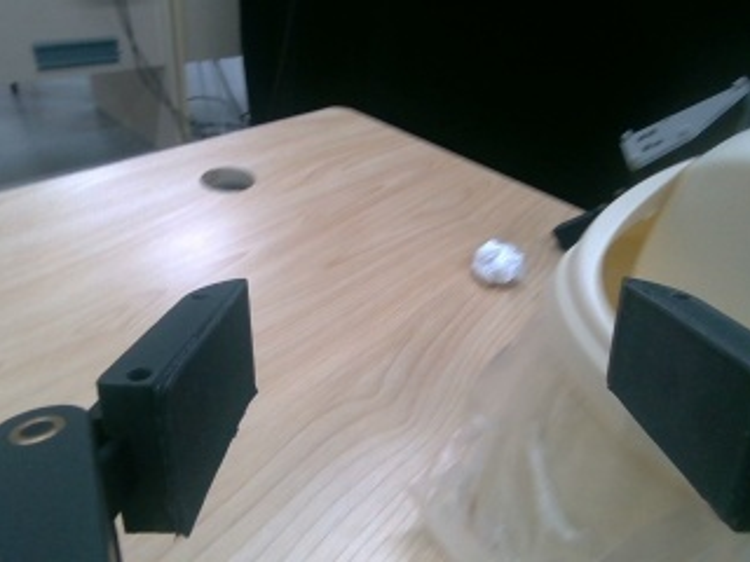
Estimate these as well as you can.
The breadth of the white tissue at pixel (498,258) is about 4 centimeters.
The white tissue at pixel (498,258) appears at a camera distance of 40 centimeters.
